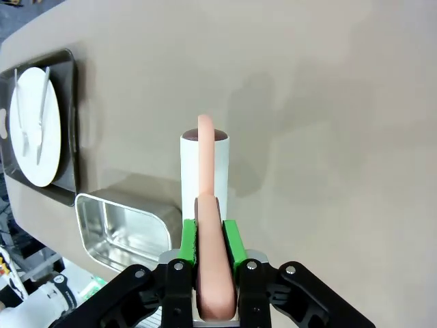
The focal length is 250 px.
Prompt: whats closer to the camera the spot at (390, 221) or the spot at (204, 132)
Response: the spot at (204, 132)

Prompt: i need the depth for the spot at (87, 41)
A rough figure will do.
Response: 33 cm

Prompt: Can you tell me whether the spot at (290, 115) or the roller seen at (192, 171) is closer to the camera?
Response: the roller seen at (192, 171)

